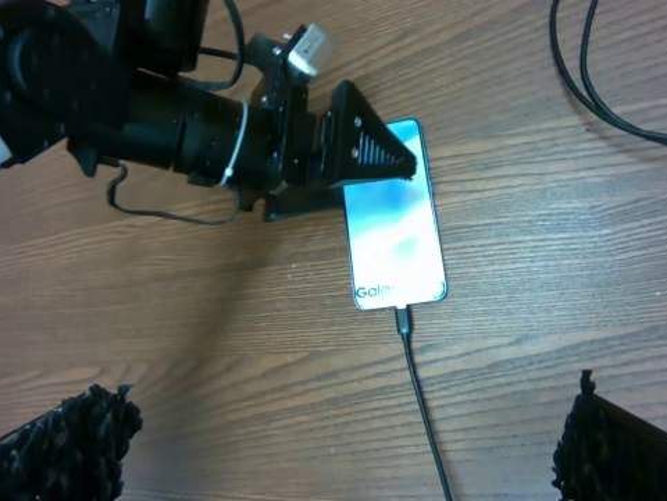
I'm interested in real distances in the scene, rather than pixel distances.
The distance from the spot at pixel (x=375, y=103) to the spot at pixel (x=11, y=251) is 20.1 inches.
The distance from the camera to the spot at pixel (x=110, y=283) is 20.3 inches.
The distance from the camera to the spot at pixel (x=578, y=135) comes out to 13.4 inches.
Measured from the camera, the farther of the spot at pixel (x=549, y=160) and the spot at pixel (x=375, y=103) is the spot at pixel (x=375, y=103).
